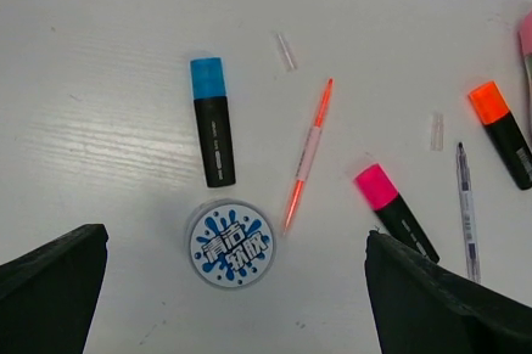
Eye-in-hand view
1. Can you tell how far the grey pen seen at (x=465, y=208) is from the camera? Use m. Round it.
~0.44 m
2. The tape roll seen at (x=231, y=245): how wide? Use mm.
~59 mm
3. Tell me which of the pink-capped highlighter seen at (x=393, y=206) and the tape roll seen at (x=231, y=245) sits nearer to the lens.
the tape roll
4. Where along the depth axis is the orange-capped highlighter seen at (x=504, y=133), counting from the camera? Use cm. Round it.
~43 cm
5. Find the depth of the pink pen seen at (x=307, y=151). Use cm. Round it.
~41 cm
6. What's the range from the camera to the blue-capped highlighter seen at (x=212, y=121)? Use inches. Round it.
~15 in
